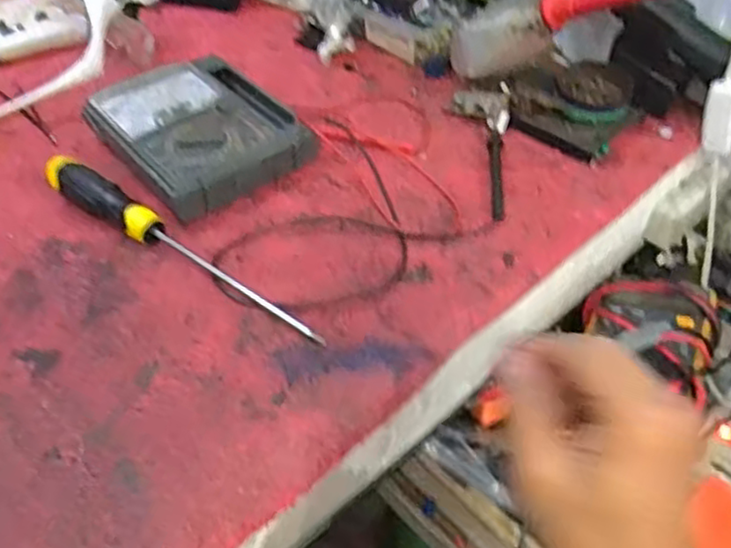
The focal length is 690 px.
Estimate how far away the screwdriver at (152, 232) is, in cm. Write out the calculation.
Edges: (46, 162), (322, 345)
True size parallel to the image plane ≈ 21.8 cm
Apparent size = √((322 − 46)² + (345 − 162)²) = 331 px
Depth = focal length × true size / apparent size = 690 × 21.8 / 331 = 45.4 cm
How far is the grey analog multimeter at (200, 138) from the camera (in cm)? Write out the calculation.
Edges: (83, 109), (317, 149)
True size parallel to the image plane ≈ 18.4 cm
Apparent size = √((317 − 83)² + (149 − 109)²) = 237 px
Depth = focal length × true size / apparent size = 690 × 18.4 / 237 = 53.6 cm
